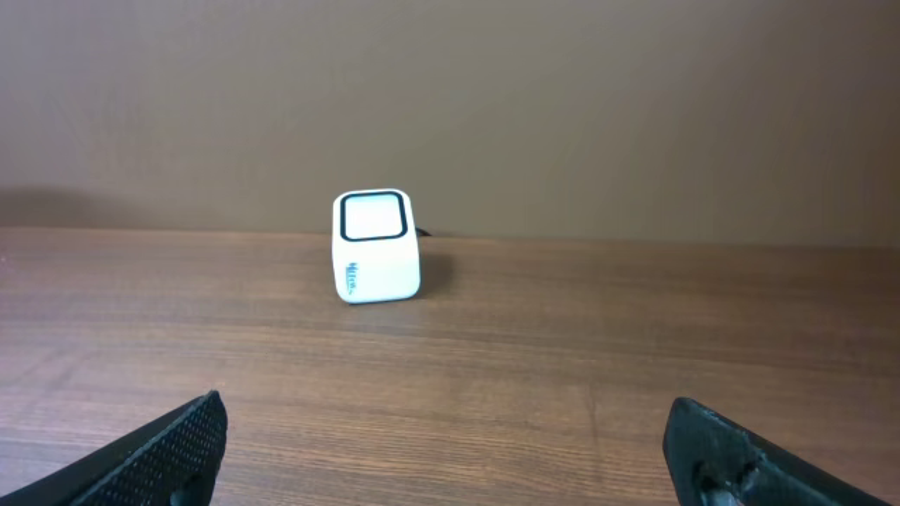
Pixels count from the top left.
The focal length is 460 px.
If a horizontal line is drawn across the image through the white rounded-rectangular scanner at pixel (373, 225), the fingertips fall below it.
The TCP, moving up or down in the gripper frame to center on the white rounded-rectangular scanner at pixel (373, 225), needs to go 0.112 m down.
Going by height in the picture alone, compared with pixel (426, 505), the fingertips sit higher.
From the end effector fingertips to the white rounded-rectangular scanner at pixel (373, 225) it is 0.422 m.
